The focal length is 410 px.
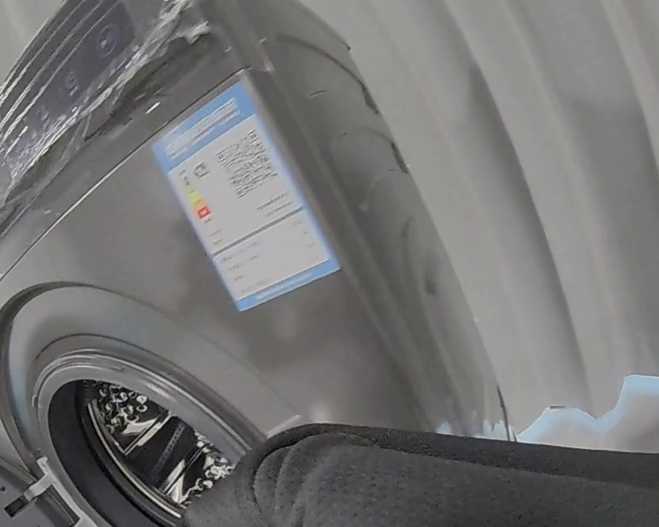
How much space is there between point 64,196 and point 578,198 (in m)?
0.774

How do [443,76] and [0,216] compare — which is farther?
[443,76]

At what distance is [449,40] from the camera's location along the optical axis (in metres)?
0.647

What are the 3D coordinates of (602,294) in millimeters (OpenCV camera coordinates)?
(531, 50, 721)

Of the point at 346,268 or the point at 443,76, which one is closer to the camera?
the point at 346,268

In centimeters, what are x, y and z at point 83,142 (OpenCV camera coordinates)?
(-15.2, -7.9, 23.1)

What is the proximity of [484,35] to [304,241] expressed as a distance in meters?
0.605

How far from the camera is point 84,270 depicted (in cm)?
26.7

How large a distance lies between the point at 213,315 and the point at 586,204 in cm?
72.0

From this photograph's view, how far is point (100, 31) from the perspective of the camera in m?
0.203

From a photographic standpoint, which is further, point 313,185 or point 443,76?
point 443,76

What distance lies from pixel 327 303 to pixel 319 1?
66.0cm

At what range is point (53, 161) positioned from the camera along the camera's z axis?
240 mm

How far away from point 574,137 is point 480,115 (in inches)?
7.07

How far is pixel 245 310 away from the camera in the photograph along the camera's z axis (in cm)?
23.7

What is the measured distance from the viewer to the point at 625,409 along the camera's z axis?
0.731 metres

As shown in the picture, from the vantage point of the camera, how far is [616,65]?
563mm

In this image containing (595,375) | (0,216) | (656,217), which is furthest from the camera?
(595,375)

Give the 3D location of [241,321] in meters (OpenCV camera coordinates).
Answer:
(-0.052, 0.034, 0.241)

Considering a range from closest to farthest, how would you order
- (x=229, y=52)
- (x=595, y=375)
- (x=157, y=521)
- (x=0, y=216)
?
1. (x=229, y=52)
2. (x=0, y=216)
3. (x=157, y=521)
4. (x=595, y=375)

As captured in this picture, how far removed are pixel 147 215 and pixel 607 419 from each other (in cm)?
92.4

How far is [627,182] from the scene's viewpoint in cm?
63.8

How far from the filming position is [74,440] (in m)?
0.415
